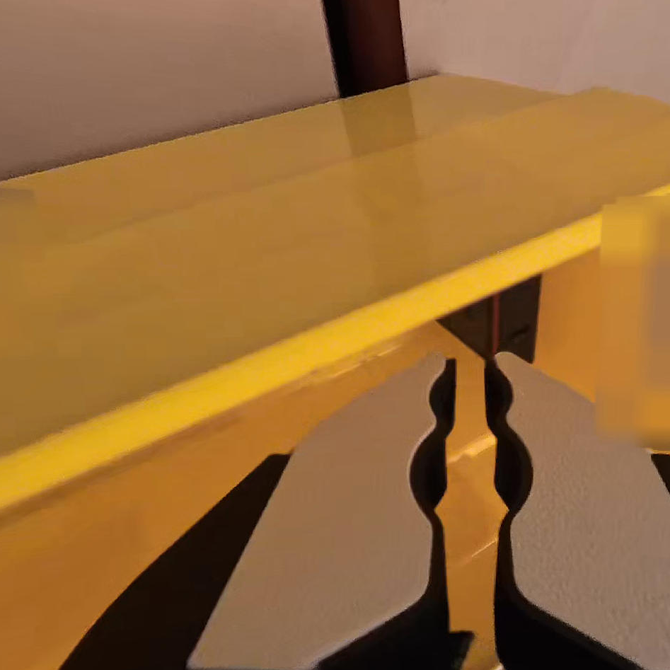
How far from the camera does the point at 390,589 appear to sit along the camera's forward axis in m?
0.069

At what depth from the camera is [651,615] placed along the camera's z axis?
0.058 metres

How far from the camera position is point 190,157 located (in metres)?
0.126

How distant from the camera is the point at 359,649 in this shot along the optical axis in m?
0.063

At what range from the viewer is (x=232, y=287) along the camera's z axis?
0.231ft

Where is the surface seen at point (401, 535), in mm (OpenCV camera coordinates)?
(10, 28, 77)

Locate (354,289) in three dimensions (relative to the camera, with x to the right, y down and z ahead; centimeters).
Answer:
(0.3, -0.4, 6.1)

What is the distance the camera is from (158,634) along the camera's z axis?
0.231ft

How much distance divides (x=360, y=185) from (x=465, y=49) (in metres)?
0.091

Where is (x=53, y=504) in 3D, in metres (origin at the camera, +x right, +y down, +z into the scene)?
(-0.069, 0.045, 0.164)

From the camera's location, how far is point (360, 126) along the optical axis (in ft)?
0.407

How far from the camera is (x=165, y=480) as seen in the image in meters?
0.169

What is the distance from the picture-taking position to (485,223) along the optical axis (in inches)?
2.76
